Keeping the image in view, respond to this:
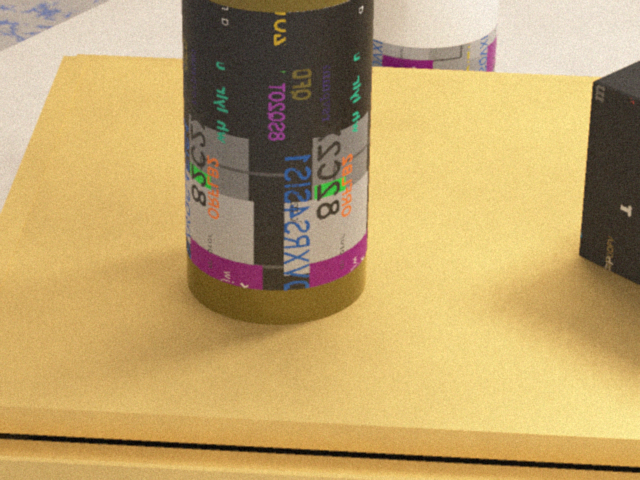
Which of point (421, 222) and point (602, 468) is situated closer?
point (421, 222)

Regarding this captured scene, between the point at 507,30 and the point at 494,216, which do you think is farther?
the point at 507,30

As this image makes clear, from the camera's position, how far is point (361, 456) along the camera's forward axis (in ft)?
3.45

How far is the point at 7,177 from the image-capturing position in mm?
1317

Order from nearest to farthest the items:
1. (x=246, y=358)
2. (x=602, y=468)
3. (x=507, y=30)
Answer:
(x=246, y=358)
(x=602, y=468)
(x=507, y=30)

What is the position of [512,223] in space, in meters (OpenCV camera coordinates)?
(0.077, -0.007, 0.921)

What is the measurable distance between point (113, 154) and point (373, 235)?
0.13m

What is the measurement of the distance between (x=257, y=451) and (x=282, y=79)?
0.974 ft

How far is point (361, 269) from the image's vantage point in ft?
2.84

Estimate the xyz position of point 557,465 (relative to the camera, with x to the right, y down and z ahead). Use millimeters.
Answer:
(109, 103, 1049)

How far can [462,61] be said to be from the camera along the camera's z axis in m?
1.13

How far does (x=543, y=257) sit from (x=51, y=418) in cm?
21.2

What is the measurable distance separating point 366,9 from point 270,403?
143mm

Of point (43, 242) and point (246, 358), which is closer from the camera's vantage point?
point (246, 358)

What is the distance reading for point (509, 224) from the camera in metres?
0.92

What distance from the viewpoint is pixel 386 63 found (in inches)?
44.62

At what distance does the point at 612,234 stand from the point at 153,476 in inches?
8.17

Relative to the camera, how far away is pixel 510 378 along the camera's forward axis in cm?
82.3

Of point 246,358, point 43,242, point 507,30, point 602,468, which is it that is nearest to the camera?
point 246,358

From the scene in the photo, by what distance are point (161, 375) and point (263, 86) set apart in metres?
0.11

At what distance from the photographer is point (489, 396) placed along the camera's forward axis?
81.2cm

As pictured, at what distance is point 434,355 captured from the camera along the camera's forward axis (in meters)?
0.83

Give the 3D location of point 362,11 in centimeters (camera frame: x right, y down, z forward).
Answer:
(1.5, -8.1, 80.8)
